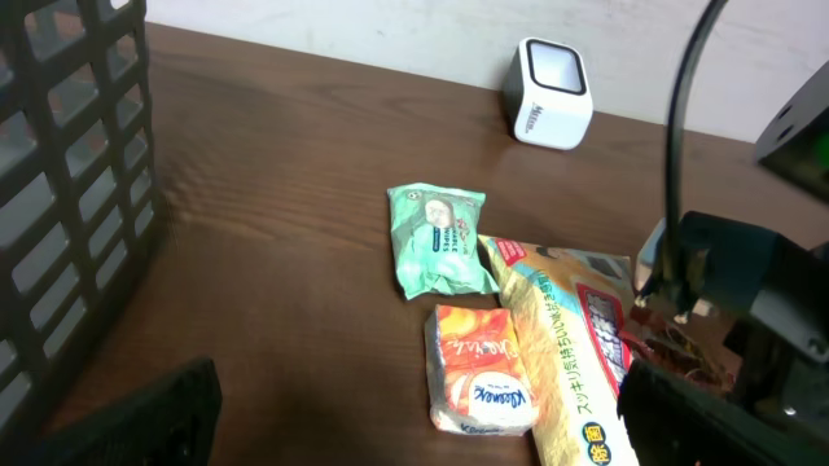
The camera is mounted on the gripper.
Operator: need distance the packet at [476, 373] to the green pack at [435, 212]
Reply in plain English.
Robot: Best guess: 0.126 m.
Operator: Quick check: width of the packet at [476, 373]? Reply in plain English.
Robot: Best guess: 0.055 m.
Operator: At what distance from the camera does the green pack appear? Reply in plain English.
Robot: Depth: 0.317 m.
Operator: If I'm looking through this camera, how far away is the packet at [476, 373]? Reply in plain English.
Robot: Around 0.234 m.
